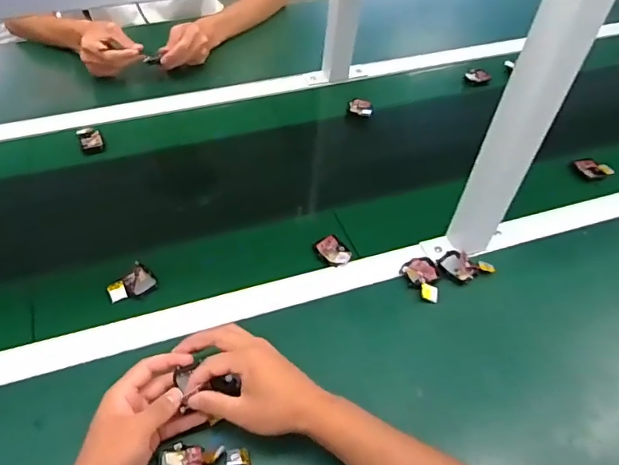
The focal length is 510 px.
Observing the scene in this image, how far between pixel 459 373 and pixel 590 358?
0.503ft

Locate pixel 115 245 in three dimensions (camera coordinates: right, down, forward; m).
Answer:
(-0.314, 0.022, 0.805)

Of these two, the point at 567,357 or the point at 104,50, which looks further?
the point at 104,50

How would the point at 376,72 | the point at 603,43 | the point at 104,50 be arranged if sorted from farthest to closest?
the point at 603,43, the point at 376,72, the point at 104,50

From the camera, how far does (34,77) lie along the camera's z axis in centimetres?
100.5

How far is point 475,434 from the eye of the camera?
54.2cm

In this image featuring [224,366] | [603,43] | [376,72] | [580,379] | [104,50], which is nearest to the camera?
[224,366]

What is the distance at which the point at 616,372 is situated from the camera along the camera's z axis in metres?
0.58

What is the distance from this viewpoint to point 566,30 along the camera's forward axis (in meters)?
0.47

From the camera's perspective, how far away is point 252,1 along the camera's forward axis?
999 millimetres

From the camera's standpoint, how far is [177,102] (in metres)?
0.85

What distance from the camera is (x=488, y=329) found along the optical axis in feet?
1.94

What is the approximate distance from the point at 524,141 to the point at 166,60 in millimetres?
599

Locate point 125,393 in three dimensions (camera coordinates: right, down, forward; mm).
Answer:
(-168, 147, 453)

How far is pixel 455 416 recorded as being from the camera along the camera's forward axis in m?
0.55

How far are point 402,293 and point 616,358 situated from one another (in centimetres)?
23.9

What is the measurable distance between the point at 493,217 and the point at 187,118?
497 mm

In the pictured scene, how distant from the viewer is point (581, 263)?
0.68m

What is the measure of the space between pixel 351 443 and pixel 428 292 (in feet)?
0.78

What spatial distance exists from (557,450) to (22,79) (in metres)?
1.09

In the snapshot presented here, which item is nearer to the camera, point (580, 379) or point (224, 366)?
point (224, 366)

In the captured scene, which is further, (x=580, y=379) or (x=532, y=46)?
(x=580, y=379)

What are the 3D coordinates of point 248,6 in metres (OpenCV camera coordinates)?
(-0.120, -0.445, 0.996)
